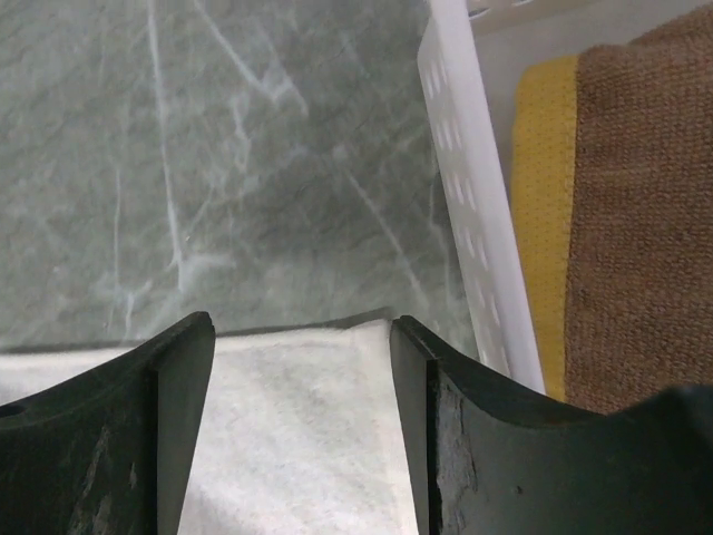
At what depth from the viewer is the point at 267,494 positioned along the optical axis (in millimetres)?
196

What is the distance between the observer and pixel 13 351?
0.18 meters

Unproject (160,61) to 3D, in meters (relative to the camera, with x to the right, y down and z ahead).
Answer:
(-0.067, -0.070, 0.159)

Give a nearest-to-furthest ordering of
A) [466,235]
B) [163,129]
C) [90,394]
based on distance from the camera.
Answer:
[90,394], [466,235], [163,129]

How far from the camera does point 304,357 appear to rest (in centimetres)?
18.3

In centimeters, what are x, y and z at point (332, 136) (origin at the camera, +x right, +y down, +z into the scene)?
(-0.9, -4.5, 16.6)

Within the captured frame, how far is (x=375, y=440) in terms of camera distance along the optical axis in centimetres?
19.1

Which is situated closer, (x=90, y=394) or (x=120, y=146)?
(x=90, y=394)

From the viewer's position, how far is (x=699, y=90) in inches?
4.53

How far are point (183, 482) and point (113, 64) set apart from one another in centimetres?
13.7

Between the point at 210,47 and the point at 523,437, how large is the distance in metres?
0.15

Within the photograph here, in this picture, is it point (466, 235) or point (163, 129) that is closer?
point (466, 235)

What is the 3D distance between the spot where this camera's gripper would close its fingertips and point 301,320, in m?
0.03

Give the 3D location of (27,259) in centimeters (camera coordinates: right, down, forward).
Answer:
(-12.5, -0.3, 17.3)

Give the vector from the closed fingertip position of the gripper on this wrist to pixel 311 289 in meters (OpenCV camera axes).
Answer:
(0.000, -0.010, 0.029)

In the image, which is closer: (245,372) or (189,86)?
(189,86)

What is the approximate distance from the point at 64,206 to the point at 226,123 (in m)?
0.07

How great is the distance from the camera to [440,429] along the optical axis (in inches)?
3.47

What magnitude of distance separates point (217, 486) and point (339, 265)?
0.11m

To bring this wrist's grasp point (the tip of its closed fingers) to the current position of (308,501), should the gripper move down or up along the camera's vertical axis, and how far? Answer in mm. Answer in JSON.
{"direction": "down", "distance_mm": 78}

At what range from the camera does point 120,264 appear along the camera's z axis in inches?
6.87

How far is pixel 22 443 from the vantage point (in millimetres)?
52

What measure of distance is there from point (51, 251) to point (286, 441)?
0.382ft

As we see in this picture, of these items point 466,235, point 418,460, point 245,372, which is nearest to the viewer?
point 418,460

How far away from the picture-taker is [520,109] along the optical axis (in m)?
0.14

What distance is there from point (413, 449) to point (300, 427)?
0.289 feet

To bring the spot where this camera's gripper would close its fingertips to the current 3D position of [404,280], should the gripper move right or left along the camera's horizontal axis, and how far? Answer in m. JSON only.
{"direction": "right", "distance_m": 0.034}
